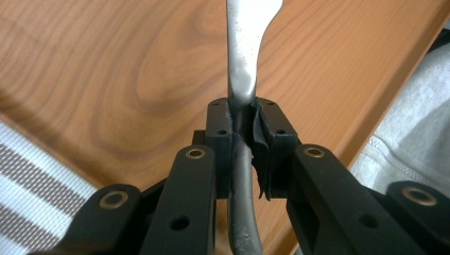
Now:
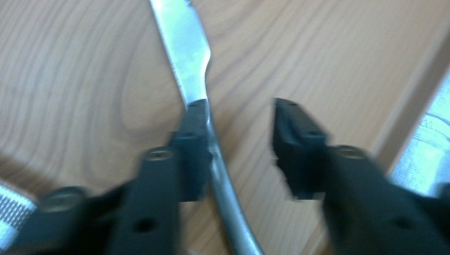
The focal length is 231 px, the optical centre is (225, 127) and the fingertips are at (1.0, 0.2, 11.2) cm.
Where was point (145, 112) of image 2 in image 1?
[159, 87]
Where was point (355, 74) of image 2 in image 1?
[329, 91]
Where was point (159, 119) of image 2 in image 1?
[170, 96]
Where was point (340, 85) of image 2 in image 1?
[317, 97]
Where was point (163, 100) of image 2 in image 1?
[176, 80]
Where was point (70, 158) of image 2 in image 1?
[79, 116]
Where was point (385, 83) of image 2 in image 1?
[350, 102]
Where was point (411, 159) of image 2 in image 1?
[358, 169]
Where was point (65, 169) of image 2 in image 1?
[72, 125]
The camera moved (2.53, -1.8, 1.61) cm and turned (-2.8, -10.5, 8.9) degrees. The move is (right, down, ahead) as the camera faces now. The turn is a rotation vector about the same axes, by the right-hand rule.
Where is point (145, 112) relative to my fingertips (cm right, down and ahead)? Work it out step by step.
Same point in image 1: (159, 87)
Lens distortion: small
Without the rotation = (159, 87) rotated by (2.8, 10.5, -8.9) degrees = (196, 84)
Shift in x = 196 − 145 = 51 px
Pixels from centre = 196 − 225 = -29 px
Depth = (focal length × move right − pixels from centre × move ahead) / shift = (231 × 2.53 − (-29) × 1.61) / 51 = (584.43 − (-46.69)) / 51 = 631.12 / 51 = 12.4 cm
Right of the camera = (x − centre x) × depth / focal length = (145 − 225) × 12.4 / 231 = -4.3 cm
Down from the camera = (y − centre y) × depth / focal length = (112 − 127) × 12.4 / 231 = -0.8 cm
From the fingertips = (right, down, depth) − fingertips = (-4.3, -0.8, 12.4) − (1.0, 0.2, 11.2) = (-5.3, -1.0, 1.2) cm
Would closing now pinch that exact spot? no
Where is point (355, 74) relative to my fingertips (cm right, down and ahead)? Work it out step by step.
Same point in image 1: (329, 91)
Lens distortion: small
Without the rotation = (329, 91) rotated by (2.8, 10.5, -8.9) degrees = (378, 54)
Shift in x = 378 − 355 = 23 px
Pixels from centre = 378 − 225 = 153 px
Depth = (focal length × move right − pixels from centre × move ahead) / shift = (231 × 2.53 − 153 × 1.61) / 23 = (584.43 − 246.33) / 23 = 338.1 / 23 = 14.7 cm
Right of the camera = (x − centre x) × depth / focal length = (355 − 225) × 14.7 / 231 = 8.3 cm
Down from the camera = (y − centre y) × depth / focal length = (74 − 127) × 14.7 / 231 = -3.4 cm
From the fingertips = (right, down, depth) − fingertips = (8.3, -3.4, 14.7) − (1.0, 0.2, 11.2) = (7.3, -3.6, 3.5) cm
Would closing now pinch that exact spot? no
